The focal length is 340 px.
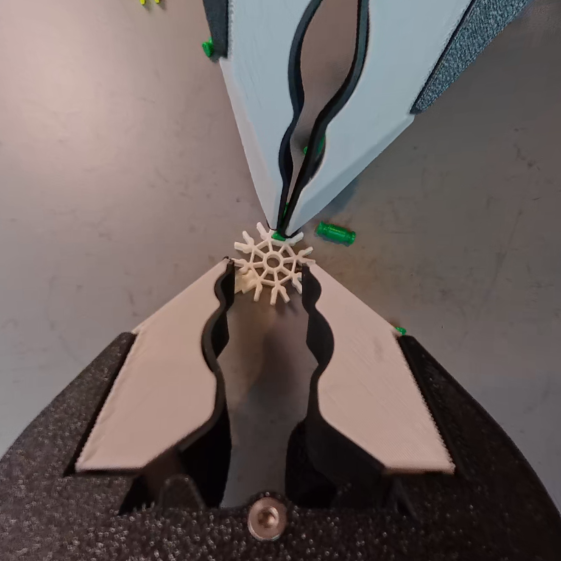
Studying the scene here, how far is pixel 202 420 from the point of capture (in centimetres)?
6.9

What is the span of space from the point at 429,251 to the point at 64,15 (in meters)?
0.213

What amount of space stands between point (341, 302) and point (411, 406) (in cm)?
4.3

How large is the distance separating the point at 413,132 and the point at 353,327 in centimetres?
12.9

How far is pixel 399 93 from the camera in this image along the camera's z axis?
4.11 inches

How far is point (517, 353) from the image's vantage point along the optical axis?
16.3 centimetres

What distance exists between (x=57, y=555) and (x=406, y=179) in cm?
18.4

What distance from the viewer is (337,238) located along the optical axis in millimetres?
162

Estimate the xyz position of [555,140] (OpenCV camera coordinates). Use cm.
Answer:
(14.3, -7.2, 18.7)

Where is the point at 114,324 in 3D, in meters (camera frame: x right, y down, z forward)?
(-0.073, 0.020, 0.149)

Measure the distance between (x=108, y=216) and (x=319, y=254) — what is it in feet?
0.325

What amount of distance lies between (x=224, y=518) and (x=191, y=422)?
0.023 metres

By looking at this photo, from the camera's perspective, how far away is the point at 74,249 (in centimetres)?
15.3

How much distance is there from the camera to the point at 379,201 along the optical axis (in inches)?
6.76

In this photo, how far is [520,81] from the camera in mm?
192

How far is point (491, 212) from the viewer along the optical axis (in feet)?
0.577

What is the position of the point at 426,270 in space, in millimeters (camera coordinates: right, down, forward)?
(70, -4, 167)

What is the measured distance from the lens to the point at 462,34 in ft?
0.308
